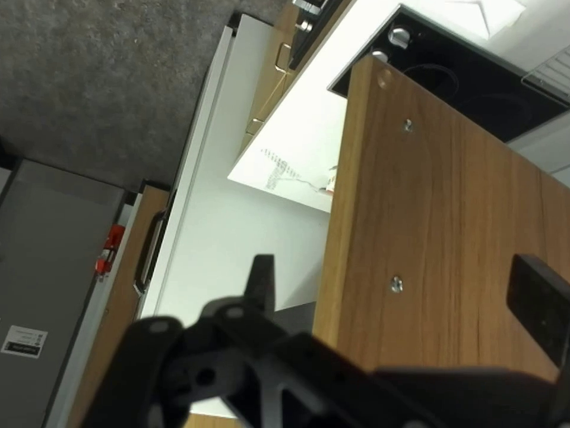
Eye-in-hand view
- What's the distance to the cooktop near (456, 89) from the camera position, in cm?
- It's 99.7 centimeters away.
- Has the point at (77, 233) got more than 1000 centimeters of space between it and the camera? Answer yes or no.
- No.
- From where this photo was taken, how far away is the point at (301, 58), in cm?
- The point at (301, 58) sits about 120.3 centimeters away.
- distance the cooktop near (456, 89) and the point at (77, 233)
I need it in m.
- 4.308 meters
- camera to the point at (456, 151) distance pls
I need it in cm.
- The point at (456, 151) sits about 29.3 centimeters away.
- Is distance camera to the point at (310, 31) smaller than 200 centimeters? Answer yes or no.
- Yes.
